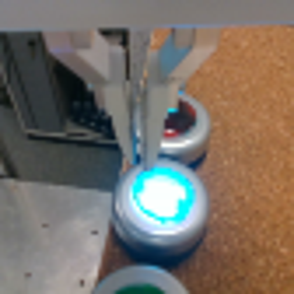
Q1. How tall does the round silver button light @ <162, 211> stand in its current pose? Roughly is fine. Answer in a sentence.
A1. As it sits, the round silver button light @ <162, 211> is 45 millimetres tall.

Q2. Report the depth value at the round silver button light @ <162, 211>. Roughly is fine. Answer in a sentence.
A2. The round silver button light @ <162, 211> has a depth from the camera of 239 millimetres.

